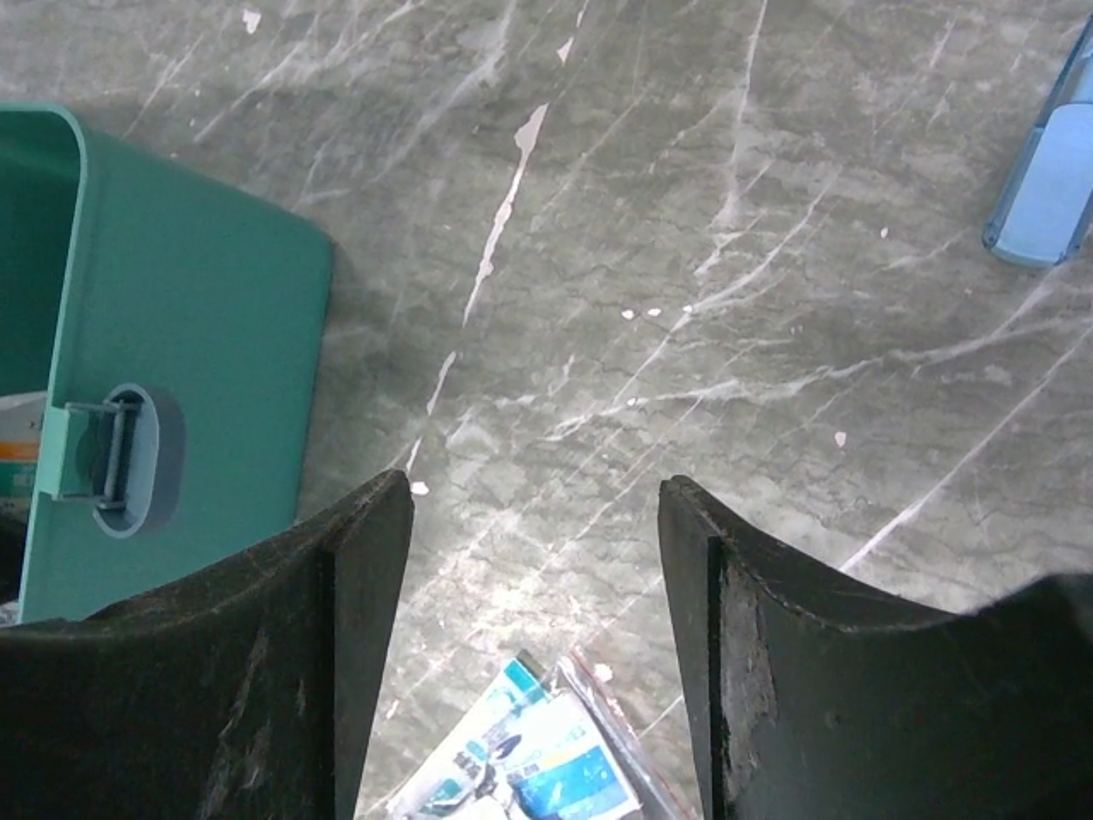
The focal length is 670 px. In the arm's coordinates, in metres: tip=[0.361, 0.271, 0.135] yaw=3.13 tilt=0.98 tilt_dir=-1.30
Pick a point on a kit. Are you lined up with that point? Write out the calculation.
Kit: at (569, 769)
Spot straight below the gripper: (668, 461)
Offset right in the image: about -0.038 m
Offset up in the image: about -0.123 m
Image right, in the arm's axes = (cos(yaw), sin(yaw)) = (cos(3.13), sin(3.13)) = (-1.000, 0.012)
Image up, in the arm's axes = (-sin(yaw), cos(yaw)) = (-0.012, -1.000)
Move = offset right * image right + offset up * image up = -0.038 * (-1.000, 0.012) + (-0.123) * (-0.012, -1.000) = (0.039, 0.123) m
Goal = tip + move = (0.361, 0.271) + (0.039, 0.123) = (0.400, 0.394) m
Length of the move = sqrt(0.039^2 + 0.123^2) = 0.129 m
Lined up (within 0.02 m)? 0.129 >= 0.02, so no
